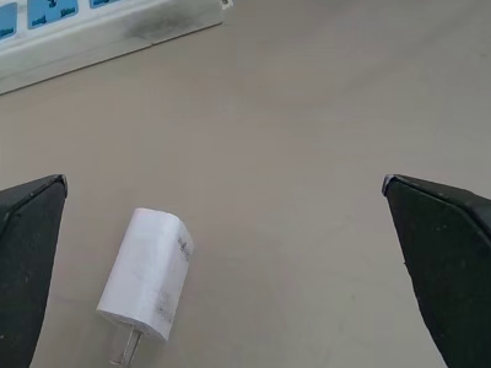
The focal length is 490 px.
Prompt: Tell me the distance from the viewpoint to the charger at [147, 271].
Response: 18.8cm

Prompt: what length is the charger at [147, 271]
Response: 7.1cm

